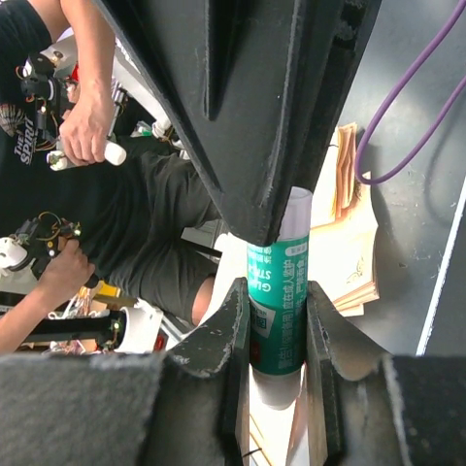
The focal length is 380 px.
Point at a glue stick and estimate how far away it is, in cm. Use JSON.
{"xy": [276, 266], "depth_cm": 10.9}
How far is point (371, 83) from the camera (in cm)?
58.2
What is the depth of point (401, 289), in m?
0.456
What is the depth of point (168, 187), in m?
0.929
